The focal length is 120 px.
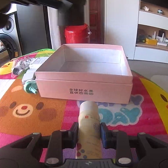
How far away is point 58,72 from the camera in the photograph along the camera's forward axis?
0.772 feet

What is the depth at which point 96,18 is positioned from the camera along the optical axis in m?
1.64

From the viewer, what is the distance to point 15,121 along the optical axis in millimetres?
218

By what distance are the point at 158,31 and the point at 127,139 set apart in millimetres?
2228

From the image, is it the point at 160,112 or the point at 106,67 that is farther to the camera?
the point at 106,67

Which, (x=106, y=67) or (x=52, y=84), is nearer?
(x=52, y=84)

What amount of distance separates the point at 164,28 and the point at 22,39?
1881 millimetres

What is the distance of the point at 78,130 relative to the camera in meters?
0.11

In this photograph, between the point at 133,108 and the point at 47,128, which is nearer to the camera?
the point at 47,128

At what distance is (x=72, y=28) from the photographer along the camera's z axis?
1132 millimetres

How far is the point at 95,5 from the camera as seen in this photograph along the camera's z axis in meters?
1.54

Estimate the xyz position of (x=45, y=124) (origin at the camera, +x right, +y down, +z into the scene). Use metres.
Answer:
(-0.074, 0.075, 0.215)

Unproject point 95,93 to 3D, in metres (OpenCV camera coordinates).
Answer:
(0.023, 0.018, 0.249)

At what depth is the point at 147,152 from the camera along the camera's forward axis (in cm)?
5.5

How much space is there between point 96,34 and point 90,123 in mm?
1842

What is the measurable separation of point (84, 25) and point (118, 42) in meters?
0.64

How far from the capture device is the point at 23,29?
43.99 inches
